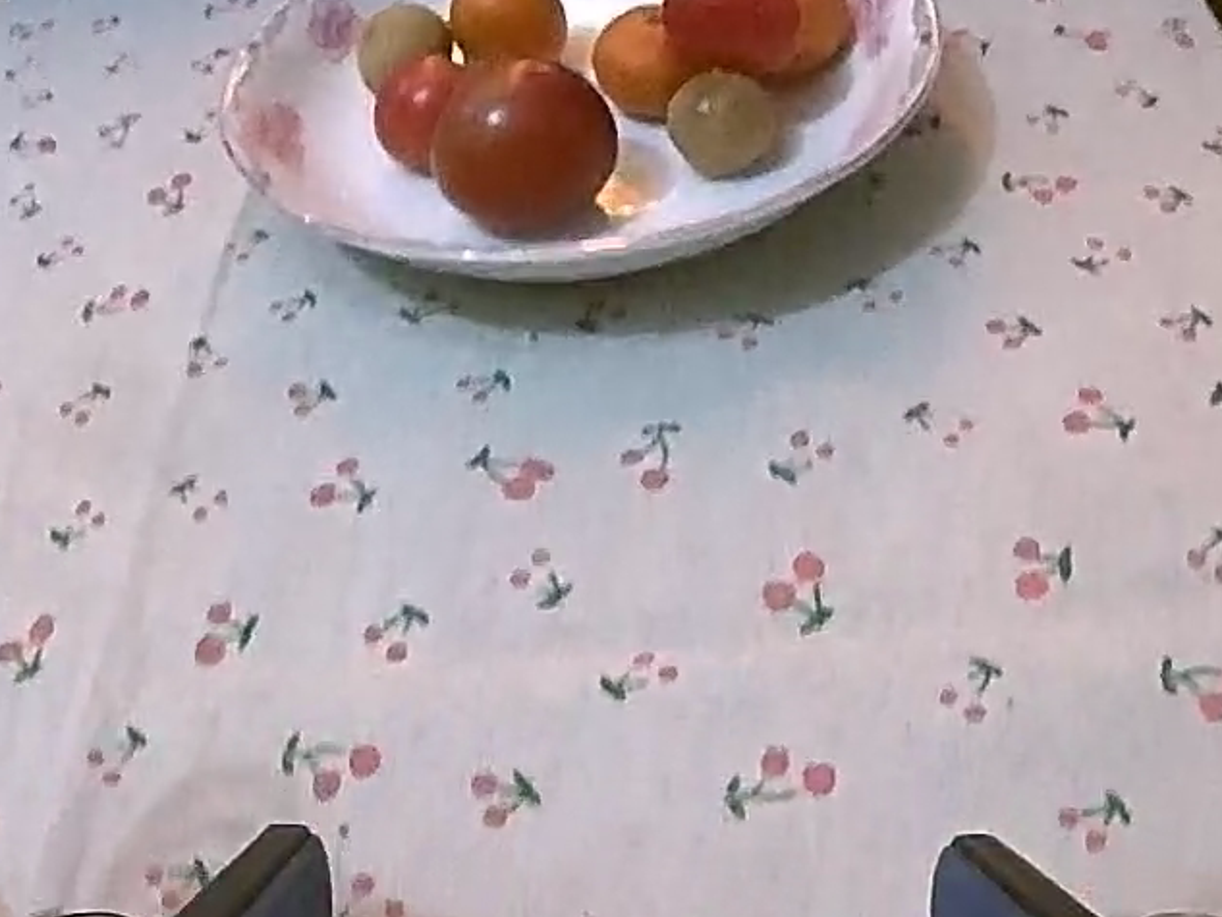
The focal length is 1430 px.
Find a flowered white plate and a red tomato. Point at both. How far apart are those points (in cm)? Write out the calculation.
Flowered white plate: pixel (300, 141), depth ≈ 34.9 cm
Red tomato: pixel (728, 10), depth ≈ 32.5 cm
Offset across the image ≈ 11.0 cm
Depth offset = 34.9 − 32.5 = 2.4 cm
Distance = √(offset across the image² + depth offset²) = √(11.0² + 2.4²) = 11.3 cm
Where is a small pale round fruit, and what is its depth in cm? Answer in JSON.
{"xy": [719, 114], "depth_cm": 32.6}
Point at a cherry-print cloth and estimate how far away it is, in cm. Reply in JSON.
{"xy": [1018, 499], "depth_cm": 27.2}
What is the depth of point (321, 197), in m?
0.332
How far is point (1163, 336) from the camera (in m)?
0.299
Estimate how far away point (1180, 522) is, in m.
0.264
